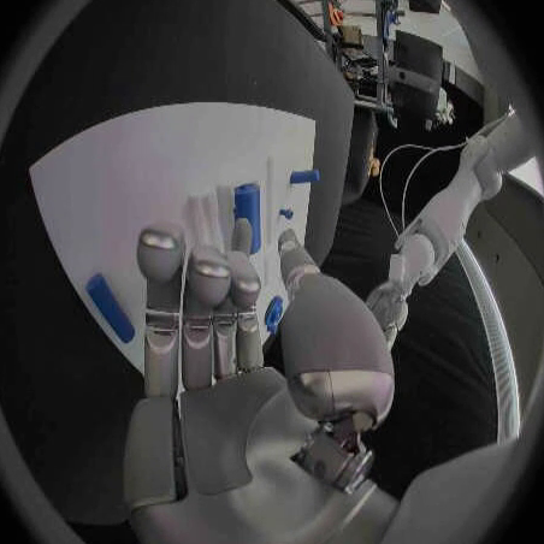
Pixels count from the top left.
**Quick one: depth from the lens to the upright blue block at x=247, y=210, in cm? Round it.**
Looks like 15 cm.

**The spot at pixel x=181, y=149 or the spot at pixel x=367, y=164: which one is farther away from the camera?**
The spot at pixel x=367, y=164 is further.

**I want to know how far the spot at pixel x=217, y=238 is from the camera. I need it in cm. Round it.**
Its depth is about 16 cm.

